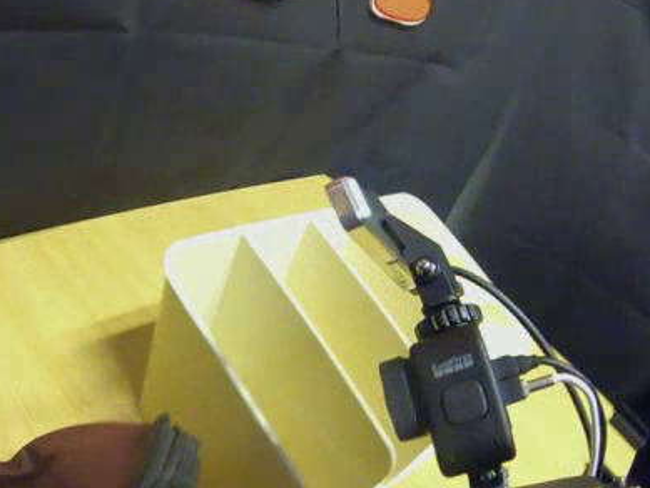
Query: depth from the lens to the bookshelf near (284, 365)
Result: Roughly 419 millimetres from the viewpoint.
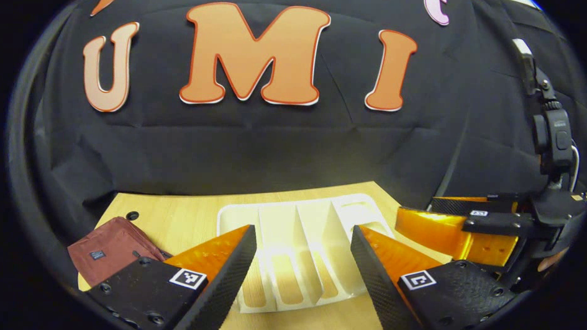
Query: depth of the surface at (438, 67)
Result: Roughly 520 millimetres from the viewpoint.
